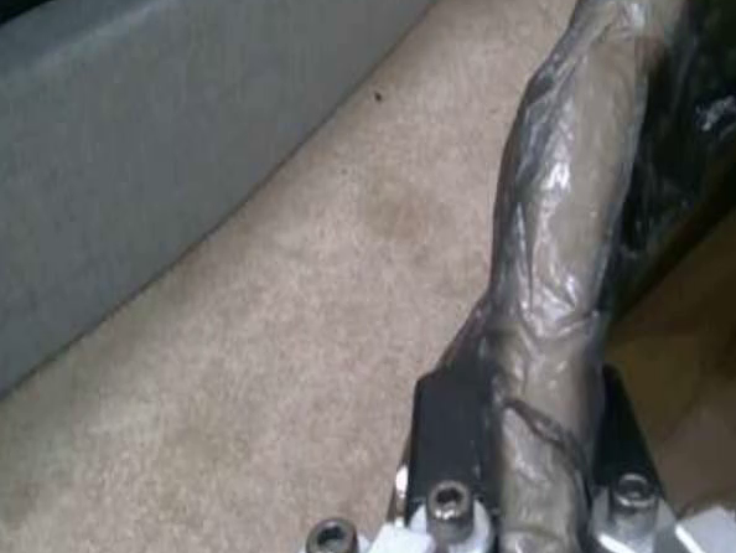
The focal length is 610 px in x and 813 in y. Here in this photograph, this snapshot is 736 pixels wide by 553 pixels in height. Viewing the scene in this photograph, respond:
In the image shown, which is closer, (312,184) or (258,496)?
(258,496)

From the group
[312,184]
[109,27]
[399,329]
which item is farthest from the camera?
[312,184]

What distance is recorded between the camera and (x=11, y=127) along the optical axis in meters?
0.431

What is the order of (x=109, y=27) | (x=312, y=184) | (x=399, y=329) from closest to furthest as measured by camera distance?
1. (x=109, y=27)
2. (x=399, y=329)
3. (x=312, y=184)

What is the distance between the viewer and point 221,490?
1.558 feet

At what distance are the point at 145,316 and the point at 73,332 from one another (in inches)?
2.23

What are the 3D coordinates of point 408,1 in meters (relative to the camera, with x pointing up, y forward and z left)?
(0.269, 0.813, -0.057)

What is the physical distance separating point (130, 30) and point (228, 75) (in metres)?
0.102

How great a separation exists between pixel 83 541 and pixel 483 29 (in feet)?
2.239

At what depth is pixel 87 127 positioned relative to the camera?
18.57 inches

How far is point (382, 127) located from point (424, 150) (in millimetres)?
60

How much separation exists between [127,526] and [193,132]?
0.814 feet

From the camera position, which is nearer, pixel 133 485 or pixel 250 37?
pixel 133 485

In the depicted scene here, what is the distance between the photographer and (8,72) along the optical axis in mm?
421

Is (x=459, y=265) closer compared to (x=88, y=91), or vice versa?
(x=88, y=91)

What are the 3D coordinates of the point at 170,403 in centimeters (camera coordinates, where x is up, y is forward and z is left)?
(-8.0, 52.3, 15.9)

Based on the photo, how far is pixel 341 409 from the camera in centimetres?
51.1

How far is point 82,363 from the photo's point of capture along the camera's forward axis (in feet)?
1.787

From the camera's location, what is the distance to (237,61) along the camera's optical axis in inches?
22.29

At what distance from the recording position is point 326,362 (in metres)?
0.539

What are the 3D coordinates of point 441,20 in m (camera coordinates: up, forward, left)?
(0.272, 0.875, -0.109)

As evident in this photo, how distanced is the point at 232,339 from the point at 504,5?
0.584 meters

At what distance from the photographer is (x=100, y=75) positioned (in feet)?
1.530
